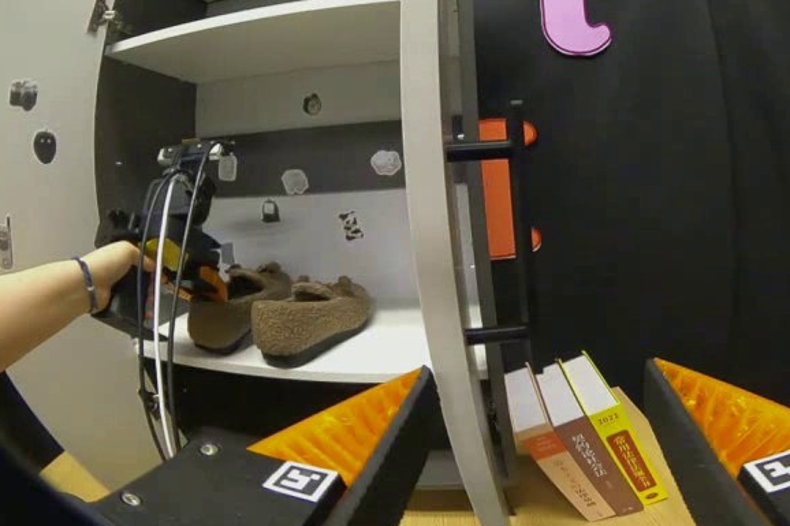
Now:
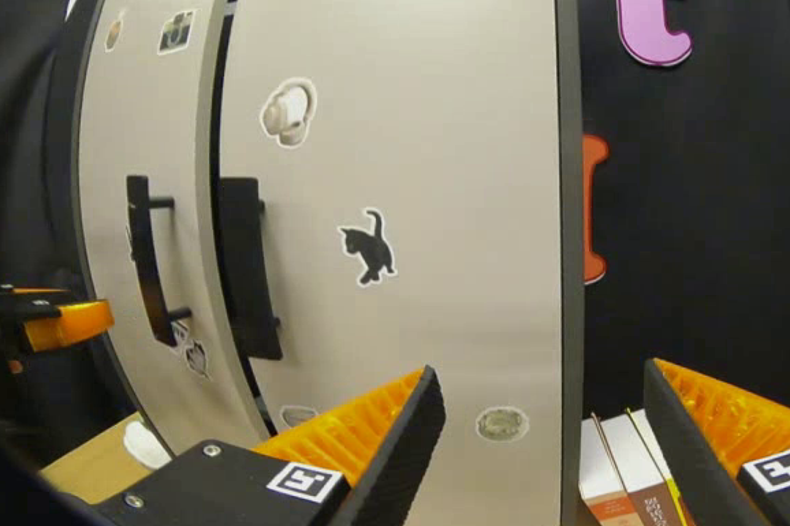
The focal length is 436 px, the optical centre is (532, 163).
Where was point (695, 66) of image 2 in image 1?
[614, 54]
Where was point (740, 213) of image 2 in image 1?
[663, 187]
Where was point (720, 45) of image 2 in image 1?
[638, 34]
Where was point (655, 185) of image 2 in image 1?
[579, 163]
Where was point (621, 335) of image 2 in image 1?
[555, 302]
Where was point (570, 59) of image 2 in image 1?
[468, 51]
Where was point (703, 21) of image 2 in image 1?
[622, 13]
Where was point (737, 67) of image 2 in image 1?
[655, 53]
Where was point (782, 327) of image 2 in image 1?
[717, 293]
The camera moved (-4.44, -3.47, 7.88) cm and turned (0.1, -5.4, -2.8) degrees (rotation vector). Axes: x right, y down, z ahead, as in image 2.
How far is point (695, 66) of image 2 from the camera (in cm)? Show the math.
Match in image 1: (614, 54)
Lens distortion: too large to triangulate
Depth ≈ 73.3 cm
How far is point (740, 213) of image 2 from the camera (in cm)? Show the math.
Match in image 1: (663, 187)
Lens distortion: too large to triangulate
Depth ≈ 71.9 cm
